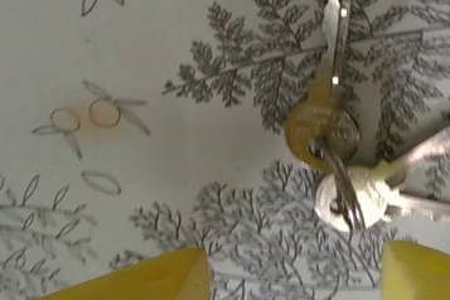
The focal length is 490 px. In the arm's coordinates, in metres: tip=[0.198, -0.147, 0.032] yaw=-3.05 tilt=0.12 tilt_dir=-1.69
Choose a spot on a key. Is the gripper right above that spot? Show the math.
Key: pixel (320, 119)
Spot straight below the gripper: (292, 204)
Offset right in the image ≈ 0.006 m
Offset up in the image ≈ 0.023 m
Image right, in the arm's axes = (cos(yaw), sin(yaw)) = (cos(-3.05), sin(-3.05)) = (-0.996, -0.091)
Image up, in the arm's axes = (-sin(yaw), cos(yaw)) = (0.091, -0.996)
Move = offset right × image right + offset up × image up = 0.006 × (-0.996, -0.091) + 0.023 × (0.091, -0.996) = (-0.004, -0.023) m
New position = tip + move = (0.198, -0.147) + (-0.004, -0.023) = (0.194, -0.170) m
Distance to move = √((-0.004)² + (-0.023)²) = 0.023 m
Lined up (within 0.02 m)? 0.023 ≥ 0.02, so no
